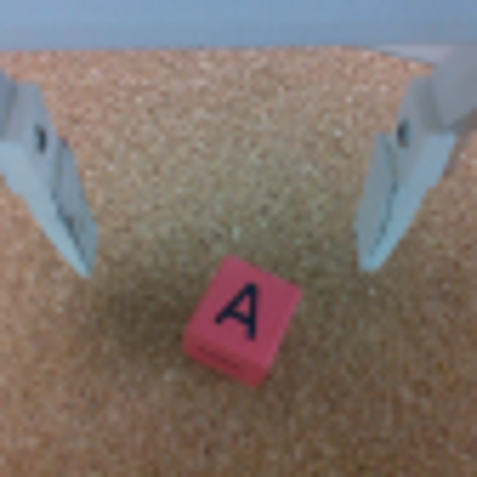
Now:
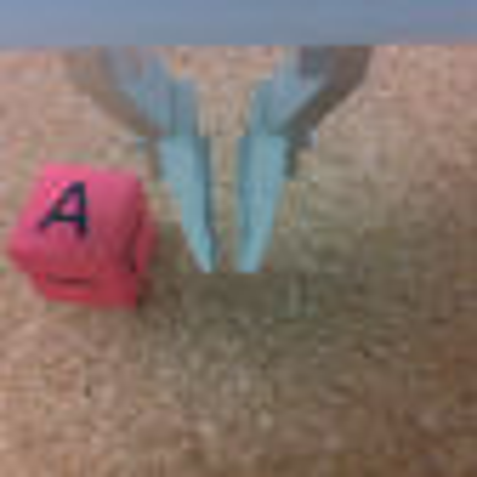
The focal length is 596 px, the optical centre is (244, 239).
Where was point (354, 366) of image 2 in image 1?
out of view
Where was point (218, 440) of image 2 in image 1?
out of view
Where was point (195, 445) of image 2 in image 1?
out of view
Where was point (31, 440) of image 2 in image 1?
out of view
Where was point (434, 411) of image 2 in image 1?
out of view
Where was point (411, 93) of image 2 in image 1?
out of view
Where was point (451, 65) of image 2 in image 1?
out of view
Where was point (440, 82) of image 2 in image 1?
out of view
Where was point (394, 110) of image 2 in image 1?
out of view
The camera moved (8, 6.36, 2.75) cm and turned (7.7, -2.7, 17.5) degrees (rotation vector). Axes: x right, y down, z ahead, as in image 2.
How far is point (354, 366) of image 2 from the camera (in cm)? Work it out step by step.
Match in image 1: out of view, so can't triangulate
Depth by eye ≈ 19.5 cm
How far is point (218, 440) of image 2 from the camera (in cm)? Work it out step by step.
Match in image 1: out of view, so can't triangulate
Depth by eye ≈ 18.5 cm
